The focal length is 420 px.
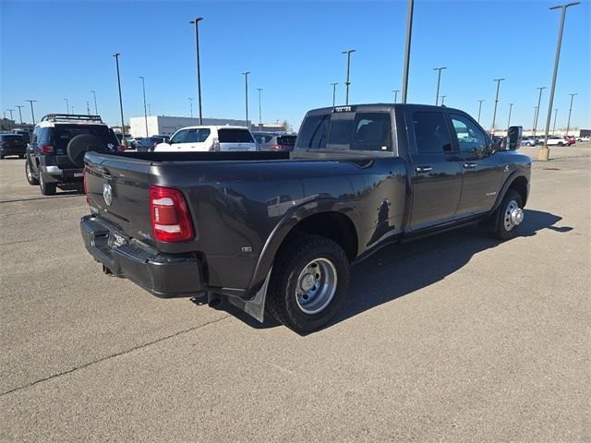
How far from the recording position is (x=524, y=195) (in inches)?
263

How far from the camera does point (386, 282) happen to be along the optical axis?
4574mm

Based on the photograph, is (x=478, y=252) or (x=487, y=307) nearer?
(x=487, y=307)

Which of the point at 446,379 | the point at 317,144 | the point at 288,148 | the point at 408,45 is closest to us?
the point at 446,379

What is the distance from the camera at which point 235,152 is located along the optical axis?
5359mm

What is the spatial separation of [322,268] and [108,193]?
1.87 m

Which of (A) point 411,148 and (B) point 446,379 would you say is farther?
(A) point 411,148

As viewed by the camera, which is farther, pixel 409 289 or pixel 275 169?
pixel 409 289

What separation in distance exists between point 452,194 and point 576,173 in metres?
16.9

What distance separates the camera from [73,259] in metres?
5.25

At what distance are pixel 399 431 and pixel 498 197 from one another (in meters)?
4.56

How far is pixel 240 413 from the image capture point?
8.16ft

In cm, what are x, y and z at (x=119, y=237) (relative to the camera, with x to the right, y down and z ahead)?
(-142, 13, 337)

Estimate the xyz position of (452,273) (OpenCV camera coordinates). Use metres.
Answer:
(1.84, 0.61, 4.93)

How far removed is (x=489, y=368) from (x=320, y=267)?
1474 millimetres

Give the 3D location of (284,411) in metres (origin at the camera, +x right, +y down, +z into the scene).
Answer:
(-0.06, 1.14, 2.51)

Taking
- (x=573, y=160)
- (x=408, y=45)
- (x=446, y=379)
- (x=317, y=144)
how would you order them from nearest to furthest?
(x=446, y=379)
(x=317, y=144)
(x=408, y=45)
(x=573, y=160)

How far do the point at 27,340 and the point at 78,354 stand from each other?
21.2 inches

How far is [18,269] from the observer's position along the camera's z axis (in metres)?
4.90

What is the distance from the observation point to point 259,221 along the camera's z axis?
2967 mm

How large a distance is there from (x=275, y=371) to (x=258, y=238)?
3.06ft

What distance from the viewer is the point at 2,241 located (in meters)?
6.18

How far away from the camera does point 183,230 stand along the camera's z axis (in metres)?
2.74
